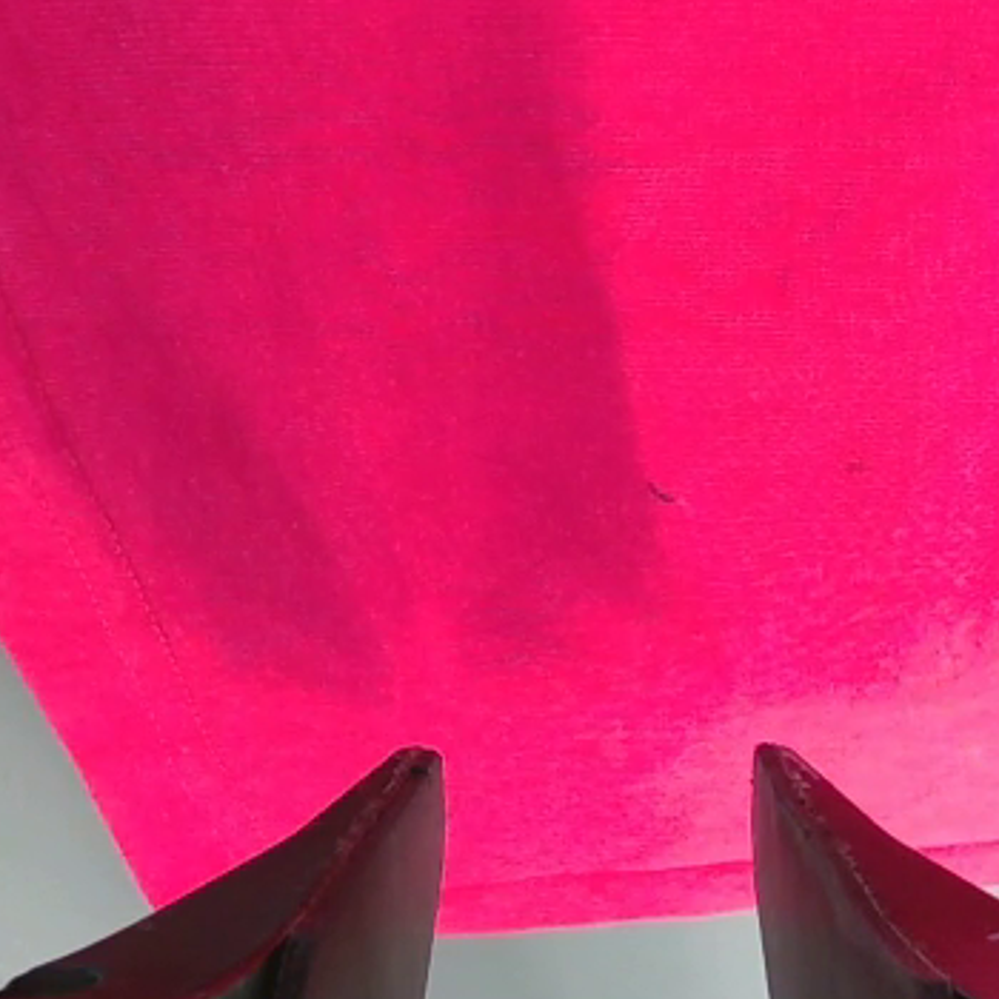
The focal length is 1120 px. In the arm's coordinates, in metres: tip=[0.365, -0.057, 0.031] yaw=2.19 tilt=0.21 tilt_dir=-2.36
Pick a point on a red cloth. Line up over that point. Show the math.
Red cloth: at (586, 372)
Where the gripper would land: (597, 694)
Gap right in the picture ≈ -0.001 m
Gap up in the picture ≈ 0.051 m
Picture right, in the arm's axes = (cos(yaw), sin(yaw)) = (cos(2.19), sin(2.19)) = (-0.580, 0.814)
Picture up, in the arm's axes = (-sin(yaw), cos(yaw)) = (-0.814, -0.580)
Move = gap right * picture right + gap up * picture up = -0.001 * (-0.580, 0.814) + 0.051 * (-0.814, -0.580) = (-0.041, -0.030) m
Goal = tip + move = (0.365, -0.057) + (-0.041, -0.030) = (0.324, -0.087) m
Distance to move = sqrt((-0.041)^2 + (-0.030)^2) = 0.051 m
Lined up to begin with (within 0.02 m)? 0.051 >= 0.02, so no
